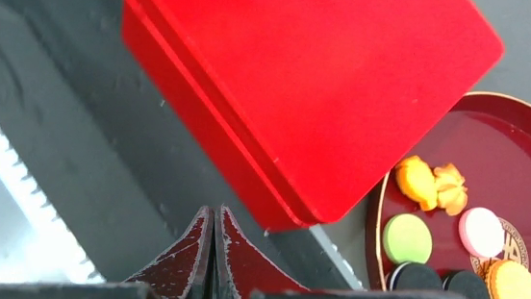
How much more must the gripper move forward for its fingers to be level with the red box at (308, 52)?
Answer:
approx. 13.1 cm
Would the gripper still be short of the pink disc after advancing 20 cm in the direction it points?
Answer:
no
What's the sideways correction so the jaws line up with the pink disc?
Answer:
right by 23.4 cm
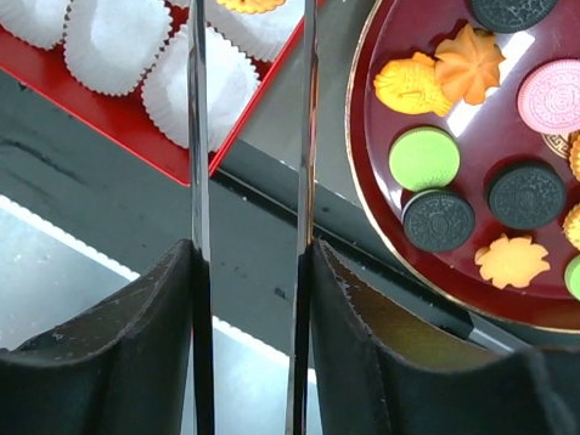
How much more must the gripper move forward for its fingers to be level with the green cookie at (426, 154)?
Answer:
approx. 13.1 cm
What's the sideways correction so the jaws line up with the green cookie at (426, 154)?
Answer:
right by 10.8 cm
